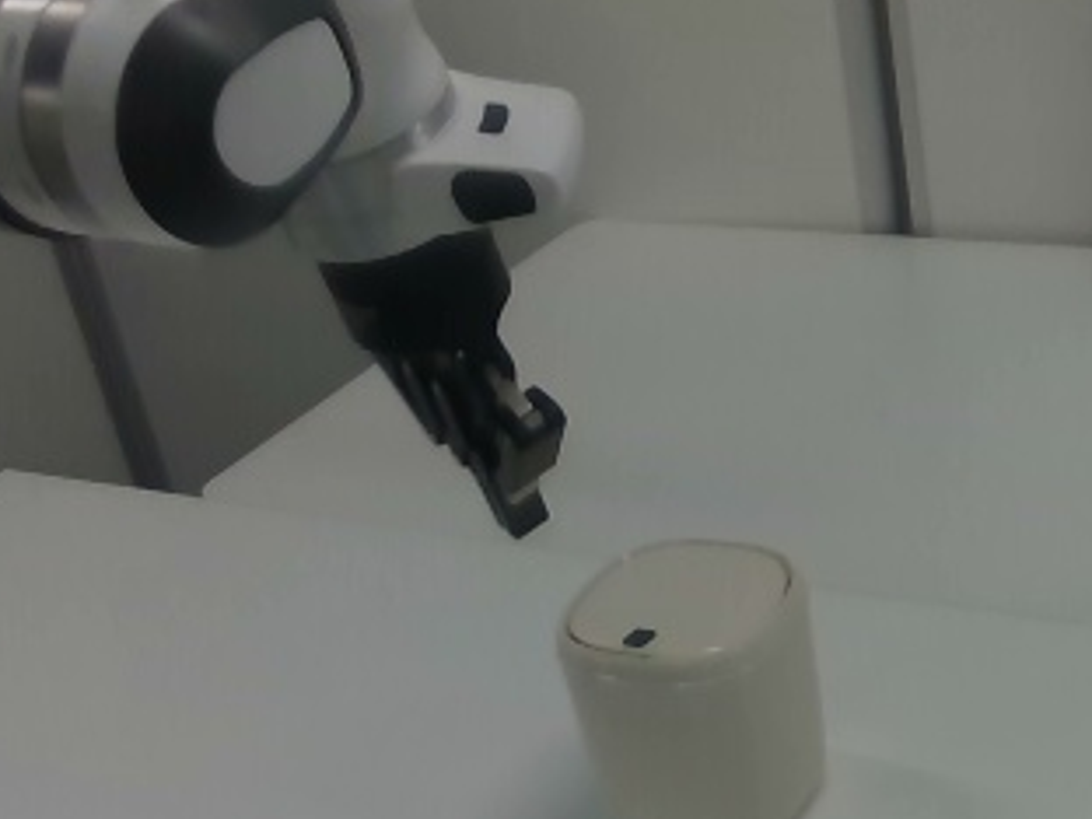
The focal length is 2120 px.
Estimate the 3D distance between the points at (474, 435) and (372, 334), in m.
0.074
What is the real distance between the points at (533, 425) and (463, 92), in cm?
14.2
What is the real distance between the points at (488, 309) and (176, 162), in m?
0.194
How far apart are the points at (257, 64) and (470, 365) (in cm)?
19.7
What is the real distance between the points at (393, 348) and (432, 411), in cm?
6.6
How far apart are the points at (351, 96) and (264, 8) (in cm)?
4.8
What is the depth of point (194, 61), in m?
0.736
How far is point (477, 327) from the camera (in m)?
0.918
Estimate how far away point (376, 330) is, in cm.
91.0
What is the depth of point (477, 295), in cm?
91.2
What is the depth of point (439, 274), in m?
0.894
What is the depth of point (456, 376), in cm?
93.7
